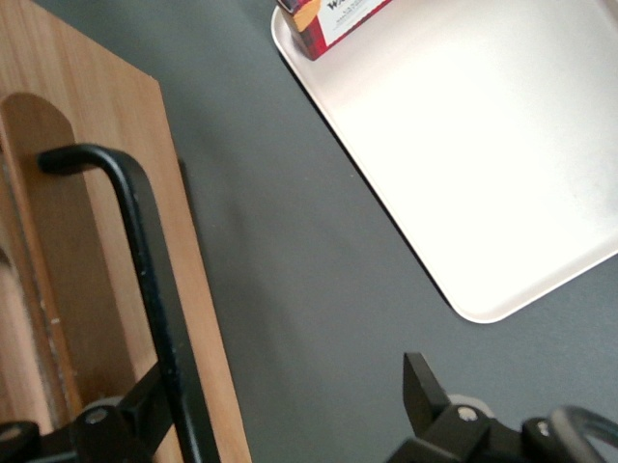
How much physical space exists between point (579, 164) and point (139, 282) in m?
0.391

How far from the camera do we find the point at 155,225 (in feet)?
0.429

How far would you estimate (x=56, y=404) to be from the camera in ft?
0.391

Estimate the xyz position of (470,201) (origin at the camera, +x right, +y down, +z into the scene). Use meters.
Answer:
(0.155, -0.030, 0.365)

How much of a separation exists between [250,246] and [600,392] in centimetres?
38.3

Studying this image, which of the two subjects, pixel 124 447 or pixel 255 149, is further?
pixel 255 149

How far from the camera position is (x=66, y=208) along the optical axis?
0.141m

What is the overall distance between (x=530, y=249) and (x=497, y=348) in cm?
10.6

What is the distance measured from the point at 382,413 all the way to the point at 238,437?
204 mm

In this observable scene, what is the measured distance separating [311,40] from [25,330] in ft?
1.005

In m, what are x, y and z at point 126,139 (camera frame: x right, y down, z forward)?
(-0.106, -0.052, 0.209)

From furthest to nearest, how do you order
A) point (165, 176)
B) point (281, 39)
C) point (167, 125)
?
point (281, 39) → point (167, 125) → point (165, 176)

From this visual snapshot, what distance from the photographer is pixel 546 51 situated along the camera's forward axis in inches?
13.51

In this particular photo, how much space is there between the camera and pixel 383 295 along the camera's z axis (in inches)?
15.26

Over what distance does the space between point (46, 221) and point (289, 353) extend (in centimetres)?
31.8

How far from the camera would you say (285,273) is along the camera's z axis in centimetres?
40.0

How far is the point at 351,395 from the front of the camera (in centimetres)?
40.3

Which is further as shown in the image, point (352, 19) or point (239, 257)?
point (239, 257)

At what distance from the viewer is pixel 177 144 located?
40.2cm

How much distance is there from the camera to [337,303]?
395mm

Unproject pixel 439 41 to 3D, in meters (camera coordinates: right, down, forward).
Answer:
(0.121, -0.183, 0.355)

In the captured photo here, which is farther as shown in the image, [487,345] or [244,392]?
[244,392]

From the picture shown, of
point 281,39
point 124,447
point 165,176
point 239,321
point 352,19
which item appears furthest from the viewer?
point 239,321
